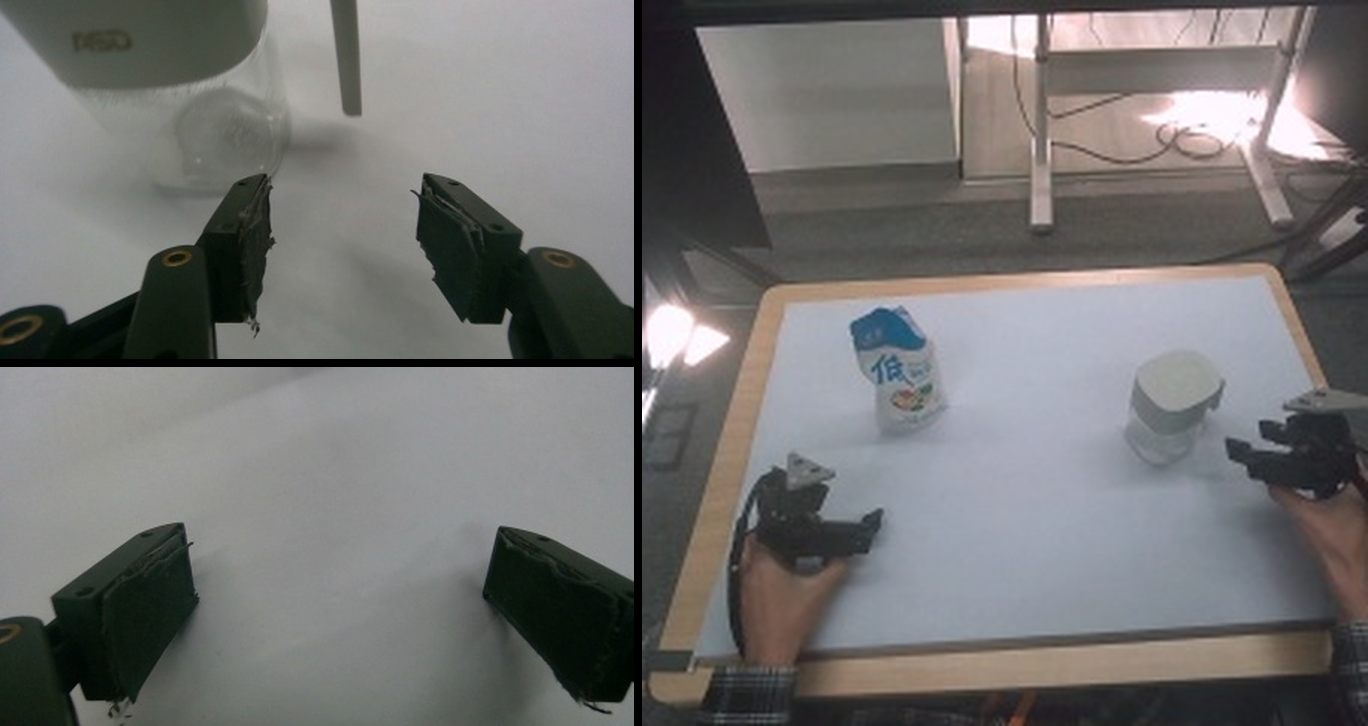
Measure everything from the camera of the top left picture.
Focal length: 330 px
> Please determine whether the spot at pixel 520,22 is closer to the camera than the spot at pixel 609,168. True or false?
False
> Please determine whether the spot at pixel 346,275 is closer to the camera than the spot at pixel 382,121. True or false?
True
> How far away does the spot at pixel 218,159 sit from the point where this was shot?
0.173 meters
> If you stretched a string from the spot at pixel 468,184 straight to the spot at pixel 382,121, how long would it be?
0.056 meters
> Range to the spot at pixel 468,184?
0.153 meters
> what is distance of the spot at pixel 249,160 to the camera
0.171 meters
